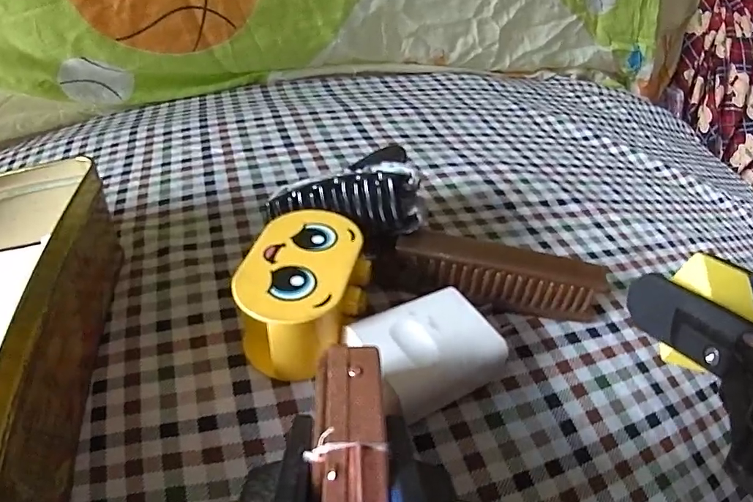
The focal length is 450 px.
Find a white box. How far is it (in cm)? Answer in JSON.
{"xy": [434, 351], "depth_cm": 14.2}
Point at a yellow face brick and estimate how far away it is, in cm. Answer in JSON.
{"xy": [298, 285], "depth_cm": 14.6}
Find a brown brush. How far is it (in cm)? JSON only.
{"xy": [500, 274], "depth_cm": 17.3}
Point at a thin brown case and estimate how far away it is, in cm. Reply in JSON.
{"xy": [350, 490], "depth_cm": 8.9}
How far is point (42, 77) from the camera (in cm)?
26.2
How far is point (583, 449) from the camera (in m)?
0.14
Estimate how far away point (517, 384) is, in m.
0.16
